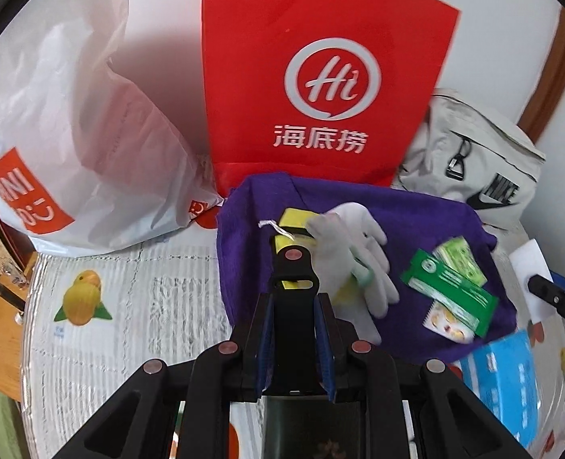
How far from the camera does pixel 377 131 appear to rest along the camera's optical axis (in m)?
0.230

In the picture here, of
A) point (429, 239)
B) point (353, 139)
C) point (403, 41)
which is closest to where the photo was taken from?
point (403, 41)

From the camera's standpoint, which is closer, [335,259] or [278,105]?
[335,259]

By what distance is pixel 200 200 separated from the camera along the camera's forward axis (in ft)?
0.913

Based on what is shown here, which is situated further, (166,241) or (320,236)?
(166,241)

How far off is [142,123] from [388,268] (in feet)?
0.894

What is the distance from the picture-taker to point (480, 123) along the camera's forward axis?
0.793 ft

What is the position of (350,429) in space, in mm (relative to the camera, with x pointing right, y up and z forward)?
(42, -127, 114)

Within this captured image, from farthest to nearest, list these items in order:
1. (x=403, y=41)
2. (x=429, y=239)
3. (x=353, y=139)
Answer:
(x=429, y=239)
(x=353, y=139)
(x=403, y=41)

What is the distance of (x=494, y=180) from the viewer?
10.50 inches

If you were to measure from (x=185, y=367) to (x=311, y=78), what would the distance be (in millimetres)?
218

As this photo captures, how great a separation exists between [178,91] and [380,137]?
9.95 inches

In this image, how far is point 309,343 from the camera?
4.33 inches

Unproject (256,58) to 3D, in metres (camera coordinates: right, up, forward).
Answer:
(-0.023, 0.140, 0.166)

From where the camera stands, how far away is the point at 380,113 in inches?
8.35

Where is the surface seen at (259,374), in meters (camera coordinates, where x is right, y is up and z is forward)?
(-0.008, -0.046, 0.069)

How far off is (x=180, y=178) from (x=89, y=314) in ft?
0.576

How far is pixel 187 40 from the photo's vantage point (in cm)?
21.5

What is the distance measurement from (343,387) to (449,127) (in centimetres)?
34.9

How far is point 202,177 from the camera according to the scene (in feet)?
0.937

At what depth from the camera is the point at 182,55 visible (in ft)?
0.747

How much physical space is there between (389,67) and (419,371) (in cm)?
22.8

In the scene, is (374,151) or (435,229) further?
(435,229)
